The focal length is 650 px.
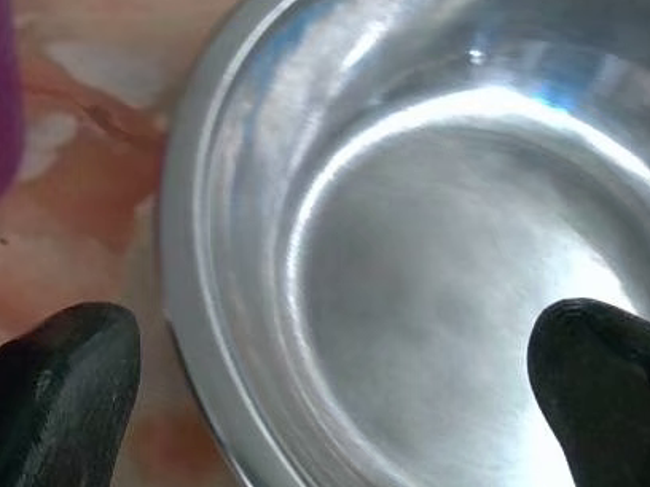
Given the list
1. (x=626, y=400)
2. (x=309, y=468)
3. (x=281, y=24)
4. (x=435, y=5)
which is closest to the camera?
(x=626, y=400)

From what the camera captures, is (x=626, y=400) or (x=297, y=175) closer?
(x=626, y=400)

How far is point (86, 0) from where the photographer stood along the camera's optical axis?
194 millimetres

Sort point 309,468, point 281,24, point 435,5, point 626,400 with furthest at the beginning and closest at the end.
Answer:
point 435,5, point 281,24, point 309,468, point 626,400

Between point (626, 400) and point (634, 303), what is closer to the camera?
point (626, 400)

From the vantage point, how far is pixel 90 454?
76 mm

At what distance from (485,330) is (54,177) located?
4.65 inches

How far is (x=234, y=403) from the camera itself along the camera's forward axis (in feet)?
0.355

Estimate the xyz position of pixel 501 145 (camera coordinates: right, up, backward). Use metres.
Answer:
(0.050, 0.027, -0.188)

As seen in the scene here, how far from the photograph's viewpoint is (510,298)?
0.567ft

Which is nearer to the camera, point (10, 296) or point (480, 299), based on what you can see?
point (10, 296)

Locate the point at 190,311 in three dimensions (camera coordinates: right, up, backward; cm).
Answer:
(-2.4, -1.2, -11.2)

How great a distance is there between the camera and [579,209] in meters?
0.187

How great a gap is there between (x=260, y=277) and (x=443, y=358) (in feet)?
0.166

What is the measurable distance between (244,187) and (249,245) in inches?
0.53

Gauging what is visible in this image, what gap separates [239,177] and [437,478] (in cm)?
8.2

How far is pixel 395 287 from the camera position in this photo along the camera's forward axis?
0.166 metres

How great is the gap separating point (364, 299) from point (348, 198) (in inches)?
1.11

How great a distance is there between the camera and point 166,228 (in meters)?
0.117

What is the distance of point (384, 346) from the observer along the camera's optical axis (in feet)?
0.519

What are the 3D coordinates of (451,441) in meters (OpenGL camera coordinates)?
(0.030, -0.047, -0.151)

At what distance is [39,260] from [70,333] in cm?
8.2

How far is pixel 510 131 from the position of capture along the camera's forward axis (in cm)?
18.8
